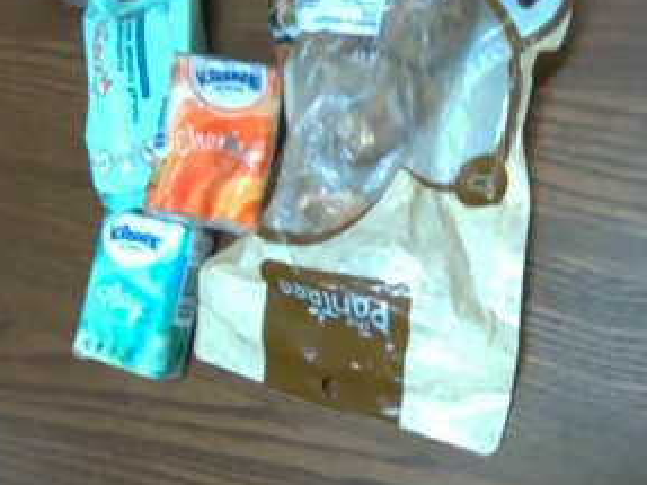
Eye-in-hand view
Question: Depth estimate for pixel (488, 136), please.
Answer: It's 30.4 centimetres away.

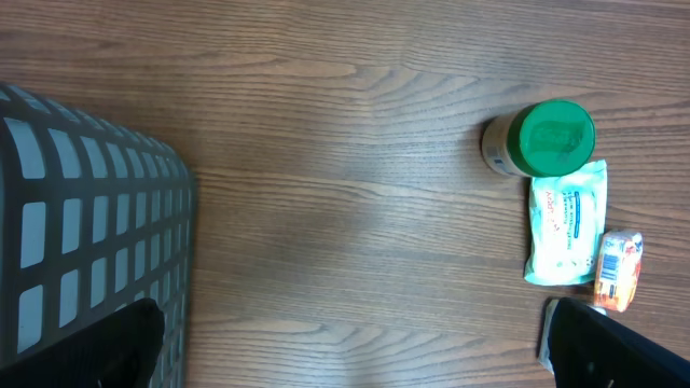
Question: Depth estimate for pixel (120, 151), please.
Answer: It's 21.7 centimetres away.

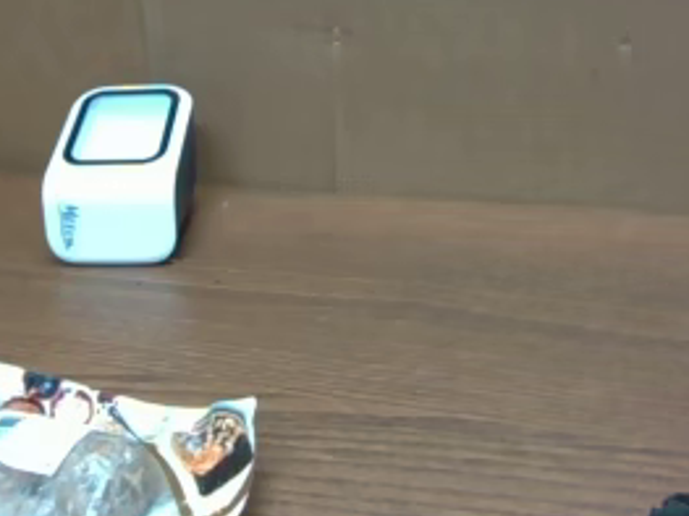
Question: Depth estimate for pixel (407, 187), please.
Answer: It's 64.8 centimetres away.

